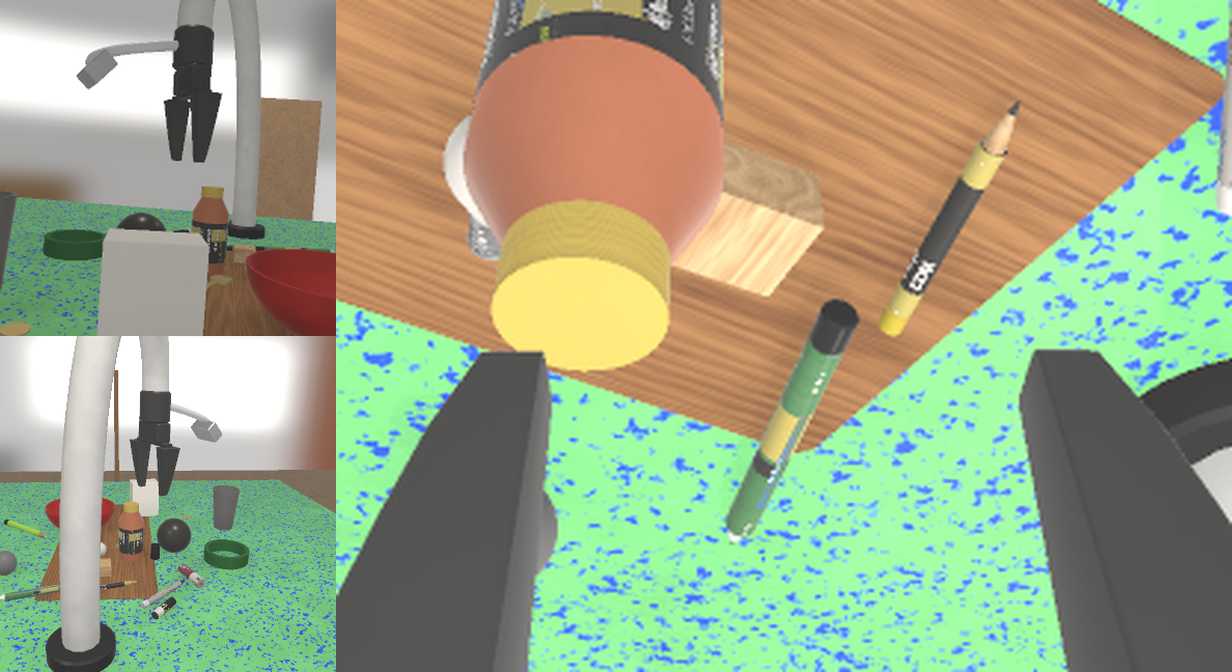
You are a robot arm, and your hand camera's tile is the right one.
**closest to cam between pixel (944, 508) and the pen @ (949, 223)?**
The pen @ (949, 223) is nearer.

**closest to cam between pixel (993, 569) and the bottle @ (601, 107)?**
The bottle @ (601, 107) is nearer.

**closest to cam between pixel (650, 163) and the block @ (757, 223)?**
Pixel (650, 163) is nearer.

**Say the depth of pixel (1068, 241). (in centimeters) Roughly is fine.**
The depth is 35 centimeters.

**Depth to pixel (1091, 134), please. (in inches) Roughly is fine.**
Roughly 13 inches from the viewpoint.

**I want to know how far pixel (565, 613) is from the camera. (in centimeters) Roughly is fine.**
Its depth is about 53 centimeters.

